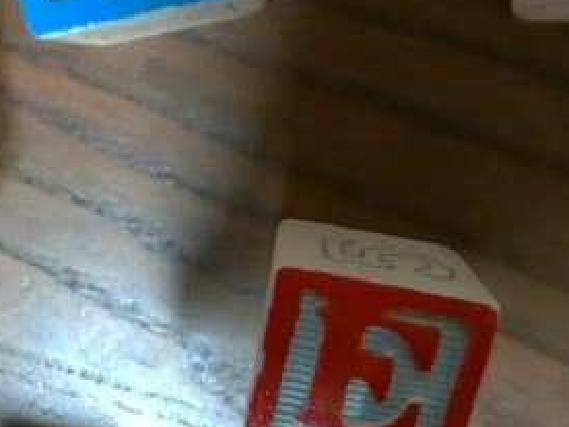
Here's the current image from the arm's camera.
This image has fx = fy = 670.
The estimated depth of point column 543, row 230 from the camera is 118 mm.
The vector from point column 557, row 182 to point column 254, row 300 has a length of 54 mm.
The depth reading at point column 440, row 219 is 118 mm.
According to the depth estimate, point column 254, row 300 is 121 mm from the camera.
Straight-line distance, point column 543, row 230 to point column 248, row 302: 51 mm.
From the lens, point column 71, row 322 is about 122 mm away.
